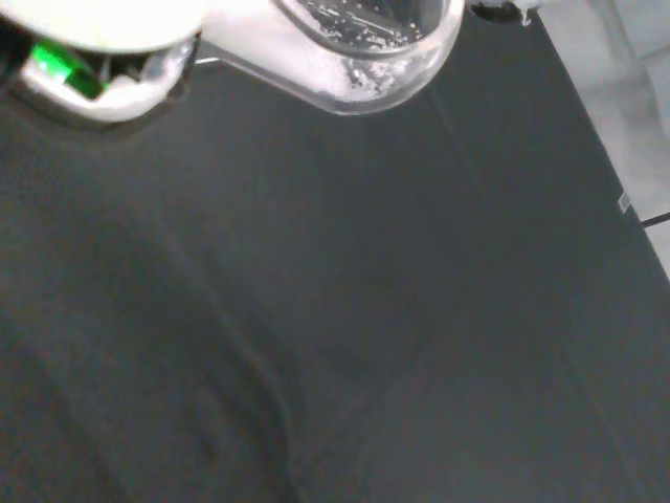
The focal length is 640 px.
In terms of distance to the camera, which is greater: the spot at pixel (237,340) or the spot at pixel (437,129)?
The spot at pixel (437,129).
Give the depth of the spot at pixel (421,467) relative to the camera.
0.421 m.
If I'm looking through this camera, how far away is the spot at pixel (447,326)?
0.481 m.
distance camera the spot at pixel (551,307)
0.597 m.
What's the distance to the spot at pixel (528,353) from the camera position?
0.548 m.
What's the distance from my viewpoint to the spot at pixel (564,434)?
0.553 m.
For the log: distance between the spot at pixel (421,467) and the spot at pixel (564,434)?
0.193 m.
How far apart, point to point, are the spot at pixel (237,340) and the spot at pixel (437,129)?
0.287 m.
